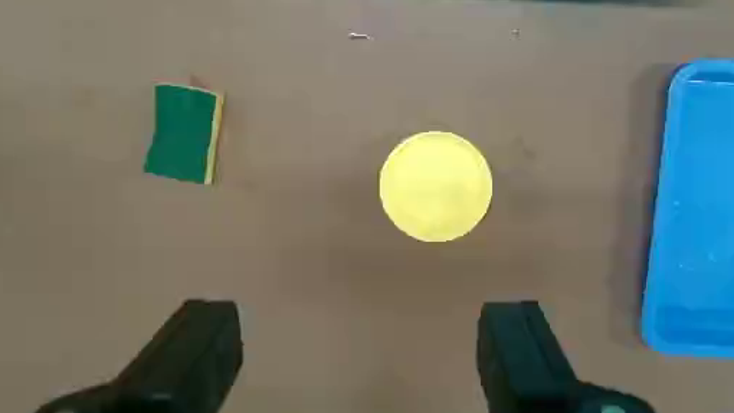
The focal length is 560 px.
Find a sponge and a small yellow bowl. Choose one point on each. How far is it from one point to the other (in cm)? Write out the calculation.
Sponge: at (187, 111), depth: about 61.9 cm
Small yellow bowl: at (433, 179), depth: about 61.5 cm
Gap across the image: about 28.4 cm
Depth gap = 61.9 - 61.5 = 0.4 cm
Total distance = sqrt(gap across the image^2 + depth gap^2) = sqrt(28.4^2 + 0.4^2) = 28.4 cm
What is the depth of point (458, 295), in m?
0.65
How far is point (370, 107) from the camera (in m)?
0.63
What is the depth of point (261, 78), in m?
0.62
